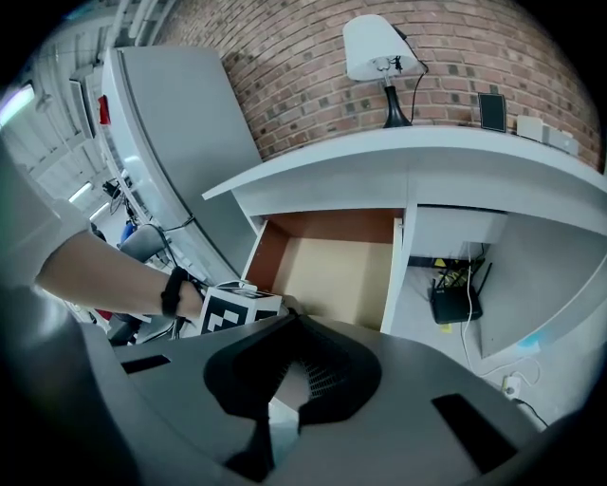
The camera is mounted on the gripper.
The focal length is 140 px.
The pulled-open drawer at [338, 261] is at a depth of 319 mm.
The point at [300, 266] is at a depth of 362 mm.
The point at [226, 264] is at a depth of 579 mm.
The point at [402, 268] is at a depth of 196 mm.
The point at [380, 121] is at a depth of 420 mm.
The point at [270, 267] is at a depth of 364 mm.
